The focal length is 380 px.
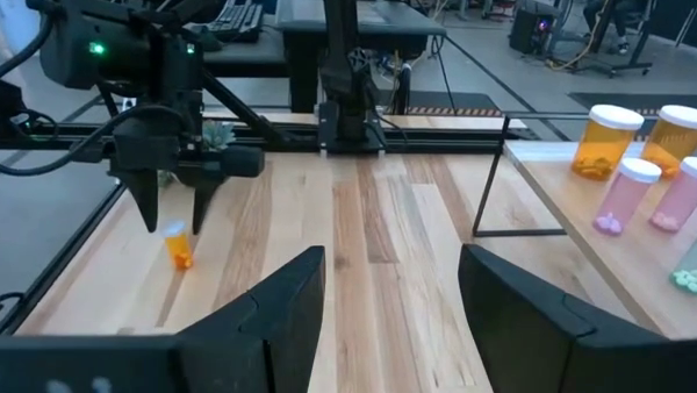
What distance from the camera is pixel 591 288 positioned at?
0.452 metres

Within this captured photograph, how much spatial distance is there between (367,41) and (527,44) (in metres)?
4.251

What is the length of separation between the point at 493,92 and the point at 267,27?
281.4 cm

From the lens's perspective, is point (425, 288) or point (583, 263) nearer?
point (425, 288)

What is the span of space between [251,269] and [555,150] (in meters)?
0.388

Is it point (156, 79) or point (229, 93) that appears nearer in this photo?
point (156, 79)

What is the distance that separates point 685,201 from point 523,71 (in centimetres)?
425.8

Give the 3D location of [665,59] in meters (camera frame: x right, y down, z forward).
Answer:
(3.981, -1.718, 4.585)

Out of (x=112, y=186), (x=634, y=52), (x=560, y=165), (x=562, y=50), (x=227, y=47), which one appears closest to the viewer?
(x=560, y=165)

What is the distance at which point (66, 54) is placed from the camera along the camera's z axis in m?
0.297

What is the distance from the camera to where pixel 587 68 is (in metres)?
4.123

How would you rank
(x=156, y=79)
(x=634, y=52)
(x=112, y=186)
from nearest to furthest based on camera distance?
1. (x=156, y=79)
2. (x=112, y=186)
3. (x=634, y=52)

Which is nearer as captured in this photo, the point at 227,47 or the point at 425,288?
the point at 425,288

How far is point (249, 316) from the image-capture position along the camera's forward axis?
6.5cm

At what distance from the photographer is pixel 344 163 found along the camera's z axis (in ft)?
2.238

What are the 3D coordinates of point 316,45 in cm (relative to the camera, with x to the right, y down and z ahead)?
(-8.2, -38.8, 97.3)

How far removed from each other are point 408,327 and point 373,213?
201 millimetres

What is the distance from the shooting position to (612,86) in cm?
370.4

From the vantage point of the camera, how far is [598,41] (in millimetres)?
4054

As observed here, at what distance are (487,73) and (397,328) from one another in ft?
13.360

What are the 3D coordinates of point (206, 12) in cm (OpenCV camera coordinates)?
(-13.2, -17.1, 35.2)

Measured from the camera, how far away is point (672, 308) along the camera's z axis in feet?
0.806

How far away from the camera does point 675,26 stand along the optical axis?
440.1 centimetres
